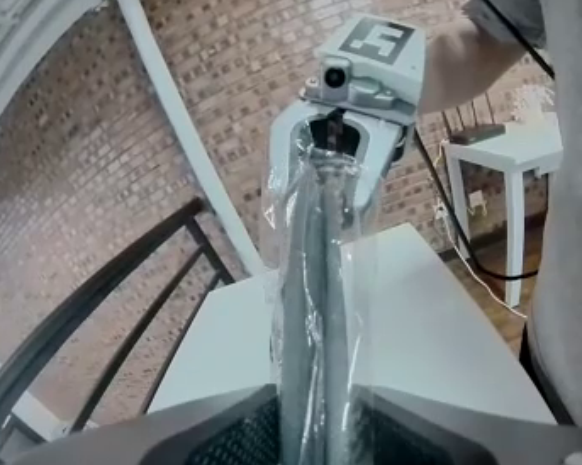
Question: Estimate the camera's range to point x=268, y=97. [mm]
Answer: It's 1255 mm away.

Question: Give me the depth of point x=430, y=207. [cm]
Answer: Roughly 139.3 cm from the viewpoint.

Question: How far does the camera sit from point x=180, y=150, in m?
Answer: Around 1.375 m.

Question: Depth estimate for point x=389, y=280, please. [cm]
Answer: Close to 45.6 cm.

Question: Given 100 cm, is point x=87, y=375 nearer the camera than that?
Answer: no

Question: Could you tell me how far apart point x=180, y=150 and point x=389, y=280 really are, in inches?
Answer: The distance is about 52.8 in.

